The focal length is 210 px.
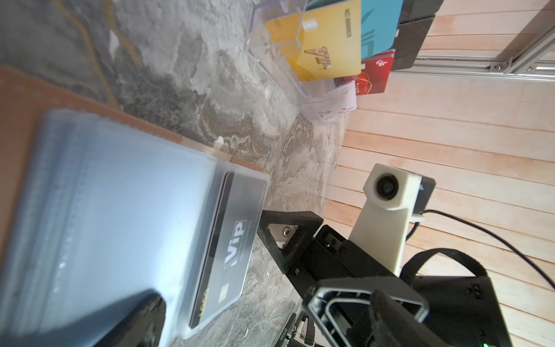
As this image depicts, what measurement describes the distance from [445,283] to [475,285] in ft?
0.070

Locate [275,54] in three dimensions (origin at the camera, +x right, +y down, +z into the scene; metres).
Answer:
(-0.002, -0.080, 0.155)

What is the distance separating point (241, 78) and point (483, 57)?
2.656 feet

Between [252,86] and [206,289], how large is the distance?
12.0 cm

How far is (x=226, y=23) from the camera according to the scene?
0.350 ft

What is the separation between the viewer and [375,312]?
0.289 feet

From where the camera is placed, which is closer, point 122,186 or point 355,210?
point 122,186

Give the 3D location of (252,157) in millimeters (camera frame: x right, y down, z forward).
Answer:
(-20, -11, 160)

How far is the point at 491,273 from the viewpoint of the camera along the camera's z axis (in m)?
0.625

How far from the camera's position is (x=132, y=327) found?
0.223 ft

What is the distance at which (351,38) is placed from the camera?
14.5 cm

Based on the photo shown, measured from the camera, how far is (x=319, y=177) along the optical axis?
1.447ft

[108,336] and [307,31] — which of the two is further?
[307,31]

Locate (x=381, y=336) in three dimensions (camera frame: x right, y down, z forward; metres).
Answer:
(0.042, 0.062, 0.085)

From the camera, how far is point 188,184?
91mm

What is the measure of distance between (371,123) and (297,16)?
699 millimetres

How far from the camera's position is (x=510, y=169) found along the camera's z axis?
2.051 ft

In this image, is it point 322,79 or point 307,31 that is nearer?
point 307,31

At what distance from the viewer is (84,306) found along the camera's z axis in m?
0.061

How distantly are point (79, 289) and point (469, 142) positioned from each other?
87.3 centimetres

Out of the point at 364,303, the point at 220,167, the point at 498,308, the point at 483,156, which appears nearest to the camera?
the point at 220,167

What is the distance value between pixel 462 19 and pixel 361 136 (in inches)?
13.41

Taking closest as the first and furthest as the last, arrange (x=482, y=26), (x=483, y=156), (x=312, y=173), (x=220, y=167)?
1. (x=220, y=167)
2. (x=312, y=173)
3. (x=482, y=26)
4. (x=483, y=156)
